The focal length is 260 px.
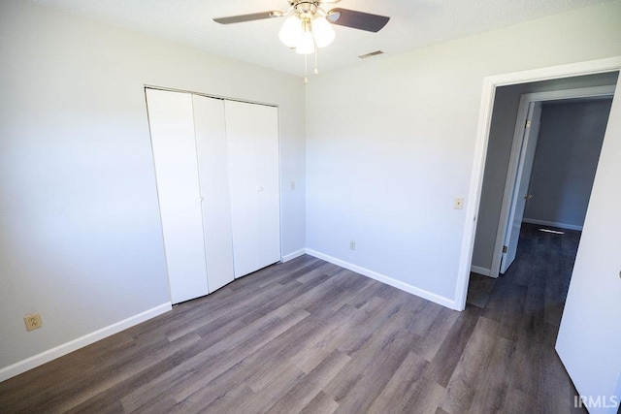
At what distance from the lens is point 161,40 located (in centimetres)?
212

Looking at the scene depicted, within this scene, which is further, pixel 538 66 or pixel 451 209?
pixel 451 209

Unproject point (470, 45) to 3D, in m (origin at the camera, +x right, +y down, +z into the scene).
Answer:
(1.31, -1.33, 2.09)

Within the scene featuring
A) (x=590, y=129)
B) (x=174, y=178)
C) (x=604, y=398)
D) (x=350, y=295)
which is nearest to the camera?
(x=604, y=398)

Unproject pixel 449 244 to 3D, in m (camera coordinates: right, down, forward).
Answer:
(1.34, 0.36, 2.45)

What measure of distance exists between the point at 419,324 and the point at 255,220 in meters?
2.05

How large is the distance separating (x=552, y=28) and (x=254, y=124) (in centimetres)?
258

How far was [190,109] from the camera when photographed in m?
2.34

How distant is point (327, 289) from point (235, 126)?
2059 millimetres

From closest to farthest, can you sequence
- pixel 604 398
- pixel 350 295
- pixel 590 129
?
pixel 604 398, pixel 350 295, pixel 590 129

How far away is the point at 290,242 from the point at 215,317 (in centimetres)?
146

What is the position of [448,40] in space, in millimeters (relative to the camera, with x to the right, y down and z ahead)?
(1173, -1416, 2164)

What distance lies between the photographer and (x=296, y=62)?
270 centimetres

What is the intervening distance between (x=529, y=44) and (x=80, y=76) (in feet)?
10.5

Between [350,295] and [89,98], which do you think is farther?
[350,295]

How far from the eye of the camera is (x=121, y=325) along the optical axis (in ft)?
7.19

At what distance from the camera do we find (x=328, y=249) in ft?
11.7

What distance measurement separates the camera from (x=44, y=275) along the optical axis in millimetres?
1804

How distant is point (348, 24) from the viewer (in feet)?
4.52

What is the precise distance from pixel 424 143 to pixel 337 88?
4.16 feet

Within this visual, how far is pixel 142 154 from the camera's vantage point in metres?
2.12

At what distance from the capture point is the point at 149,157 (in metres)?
2.17

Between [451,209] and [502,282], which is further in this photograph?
[502,282]
